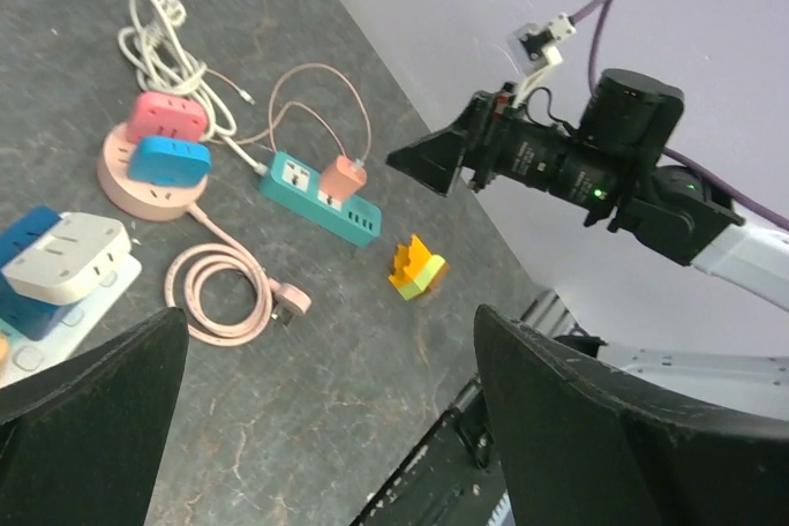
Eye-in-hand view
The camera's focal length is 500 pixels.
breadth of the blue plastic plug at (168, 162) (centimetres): 6.7
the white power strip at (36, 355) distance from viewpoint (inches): 13.8
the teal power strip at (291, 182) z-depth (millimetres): 573
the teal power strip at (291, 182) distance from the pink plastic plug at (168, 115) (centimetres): 16.3
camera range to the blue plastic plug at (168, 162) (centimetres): 43.7
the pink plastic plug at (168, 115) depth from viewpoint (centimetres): 45.3
